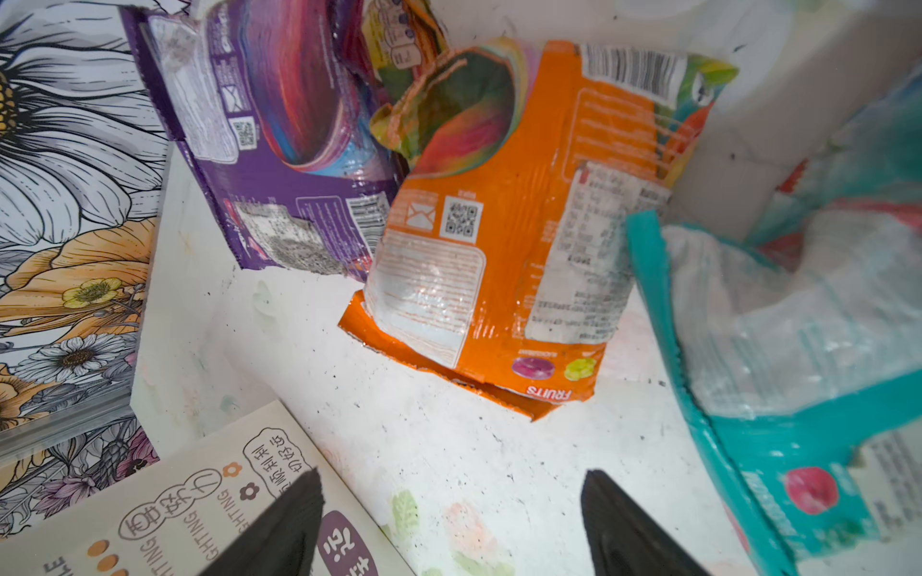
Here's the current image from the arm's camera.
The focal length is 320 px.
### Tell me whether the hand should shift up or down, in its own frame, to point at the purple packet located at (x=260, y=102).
up

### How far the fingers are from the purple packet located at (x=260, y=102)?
152 millimeters

